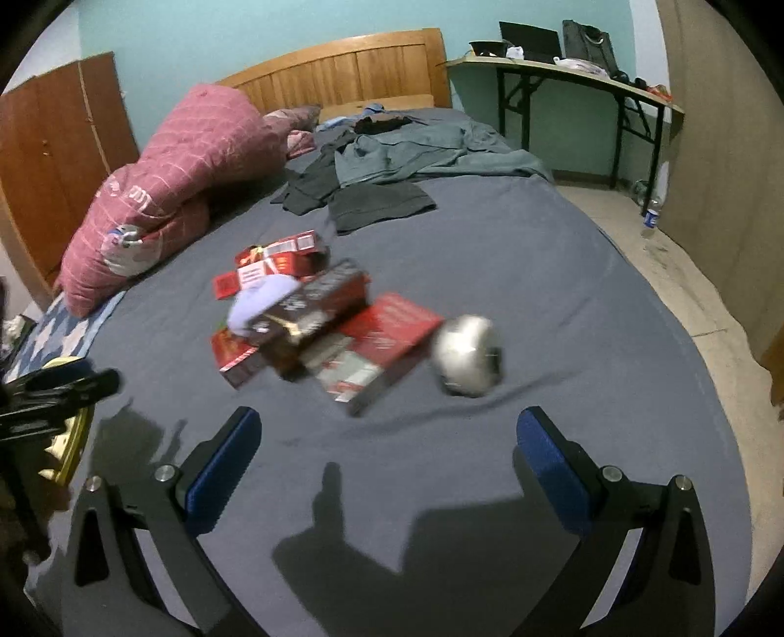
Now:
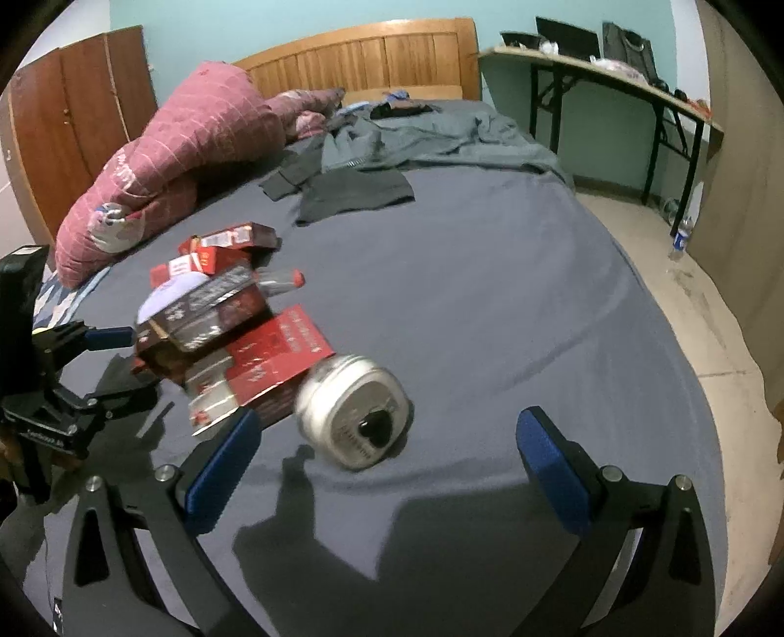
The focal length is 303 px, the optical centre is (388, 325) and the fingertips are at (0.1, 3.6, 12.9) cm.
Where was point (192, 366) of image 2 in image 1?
[303, 352]
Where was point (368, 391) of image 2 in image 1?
[488, 334]
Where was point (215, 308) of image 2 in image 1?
[332, 296]
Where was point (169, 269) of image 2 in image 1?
[238, 276]
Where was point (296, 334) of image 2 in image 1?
[402, 312]
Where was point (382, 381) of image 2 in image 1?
[493, 328]
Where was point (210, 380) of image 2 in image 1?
[335, 357]
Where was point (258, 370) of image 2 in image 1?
[383, 340]
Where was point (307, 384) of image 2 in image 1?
[442, 337]
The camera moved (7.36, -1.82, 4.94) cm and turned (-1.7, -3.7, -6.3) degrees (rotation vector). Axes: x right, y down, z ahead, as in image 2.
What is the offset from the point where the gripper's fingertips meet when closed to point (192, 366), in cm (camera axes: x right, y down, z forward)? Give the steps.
In image 1: (303, 352)
Lens distortion: too large to triangulate
Estimated depth ~ 15.0 cm
Right of the camera ~ -11.5 cm
Down from the camera ~ 2.4 cm
From the fingertips = (right, down, depth) - fingertips = (-11.5, 2.4, 15.0) - (0.1, 3.6, 12.9) = (-11.6, -1.2, 2.1) cm
Between the fingers? no
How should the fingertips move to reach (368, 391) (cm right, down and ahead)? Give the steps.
In image 1: (488, 334)
Lens distortion: small
Without the rotation = (488, 334) rotated by (1.7, 3.7, 6.3) degrees = (509, 337)
Parallax in x = 509 - 368 = 141 px
Pixels from centre = 509 - 388 = 121 px
Depth = (focal length * move right - pixels from centre * move ahead) / parallax = (303 * 7.36 - 121 * 4.94) / 141 = (2230.08 - 597.74) / 141 = 1632.34 / 141 = 11.6 cm
Right of the camera = (x - centre x) * depth / focal length = (368 - 388) * 11.6 / 303 = -0.8 cm
Down from the camera = (y - centre y) * depth / focal length = (391 - 325) * 11.6 / 303 = 2.5 cm
From the fingertips = (right, down, depth) - fingertips = (-0.8, 2.5, 11.6) - (0.1, 3.6, 12.9) = (-0.9, -1.1, -1.3) cm
Between the fingers? maybe
